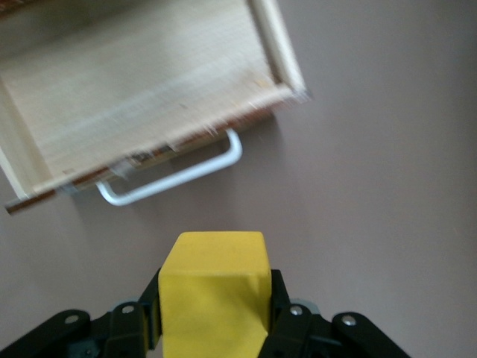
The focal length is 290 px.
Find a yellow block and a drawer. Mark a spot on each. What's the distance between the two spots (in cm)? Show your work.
Yellow block: at (214, 275), depth ~ 12.6 cm
Drawer: at (113, 85), depth ~ 33.6 cm
Offset in the image plane ~ 20.5 cm
Depth offset = 33.6 - 12.6 = 21.0 cm
Total distance = sqrt(offset in the image plane**2 + depth offset**2) = sqrt(20.5**2 + 21.0**2) = 29.3 cm
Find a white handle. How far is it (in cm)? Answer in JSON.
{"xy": [231, 156], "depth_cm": 31.0}
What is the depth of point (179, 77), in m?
0.333
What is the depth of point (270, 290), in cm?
12.7
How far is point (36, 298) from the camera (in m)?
0.510
